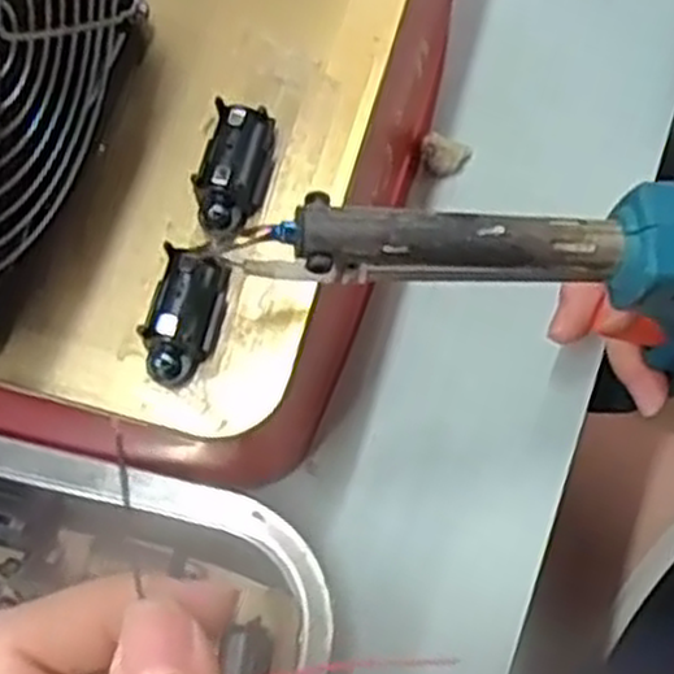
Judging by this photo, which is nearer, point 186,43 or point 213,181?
point 213,181

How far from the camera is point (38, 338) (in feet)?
0.858

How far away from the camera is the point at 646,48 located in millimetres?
366

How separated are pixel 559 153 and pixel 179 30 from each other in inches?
5.52

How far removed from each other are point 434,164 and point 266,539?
142mm

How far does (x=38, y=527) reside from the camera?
0.962 feet

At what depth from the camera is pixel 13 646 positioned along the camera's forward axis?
16.5 cm

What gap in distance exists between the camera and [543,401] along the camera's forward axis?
30.9 cm

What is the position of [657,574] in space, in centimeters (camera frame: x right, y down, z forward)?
(16.1, 11.9, 47.5)

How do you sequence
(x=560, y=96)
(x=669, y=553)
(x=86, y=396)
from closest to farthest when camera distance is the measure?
(x=86, y=396)
(x=560, y=96)
(x=669, y=553)

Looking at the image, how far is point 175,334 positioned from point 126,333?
2.1 centimetres

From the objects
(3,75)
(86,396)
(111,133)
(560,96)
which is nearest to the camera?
(3,75)

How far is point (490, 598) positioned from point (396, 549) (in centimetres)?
3.3

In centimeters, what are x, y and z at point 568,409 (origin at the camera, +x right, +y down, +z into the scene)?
(7.5, 2.3, 31.1)

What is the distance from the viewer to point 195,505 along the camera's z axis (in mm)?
289

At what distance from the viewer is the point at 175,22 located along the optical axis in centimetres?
29.5

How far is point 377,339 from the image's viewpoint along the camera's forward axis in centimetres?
31.1

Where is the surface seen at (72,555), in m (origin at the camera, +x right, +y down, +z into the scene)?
(-0.083, 0.068, 0.302)

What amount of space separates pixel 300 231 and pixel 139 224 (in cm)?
6.2

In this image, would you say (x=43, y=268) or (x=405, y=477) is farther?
(x=405, y=477)

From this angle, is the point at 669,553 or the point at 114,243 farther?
the point at 669,553

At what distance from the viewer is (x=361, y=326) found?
312mm

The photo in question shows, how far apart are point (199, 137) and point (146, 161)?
0.055 feet
